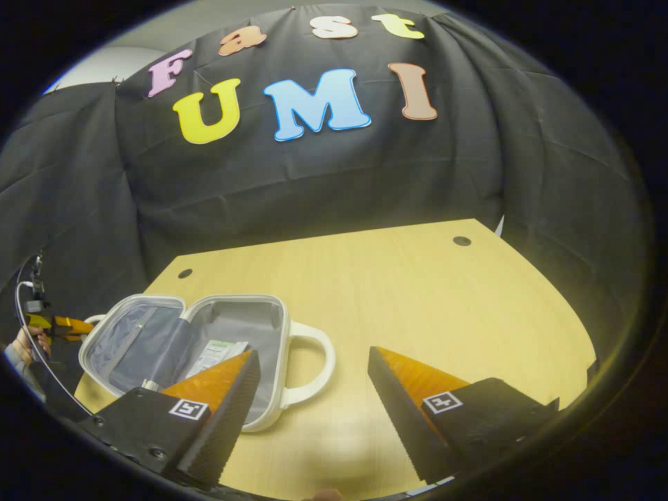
Please tell me the depth of the surface at [434, 280] as seen from the camera. [inches] Digits only.
17.9
Say the depth of the surface at [366, 207]. [inches] Digits only.
31.0
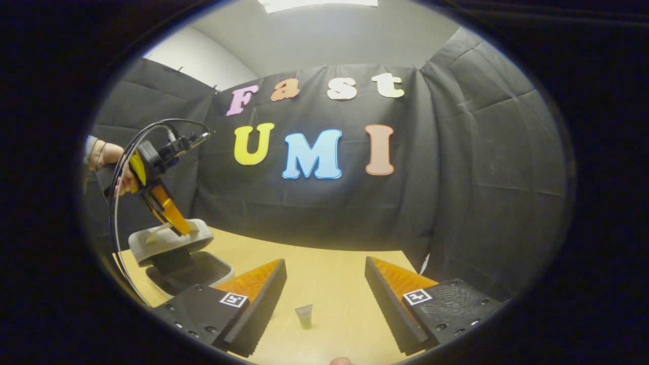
Please tell me the depth of the surface at [341, 267] as seen from the camera. [inches] Digits only.
21.4
Say the depth of the surface at [252, 174]. [inches] Digits only.
36.5
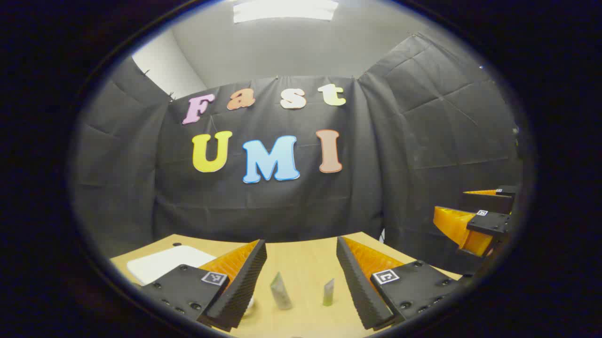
Please tell me the depth of the surface at [243, 264] as seen from the camera. [inches] Digits only.
3.1
Say the depth of the surface at [189, 140]. [inches] Digits only.
21.2
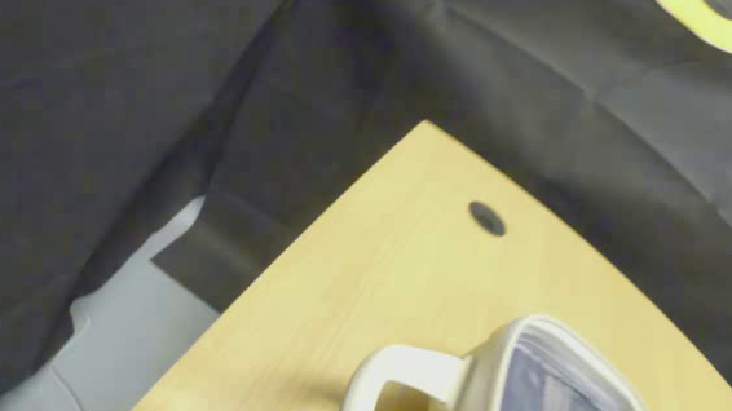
Please tell me the depth of the surface at [600, 388] as seen from the camera. [inches] Digits only.
10.9
Say the depth of the surface at [573, 63]. [inches] Digits only.
28.2
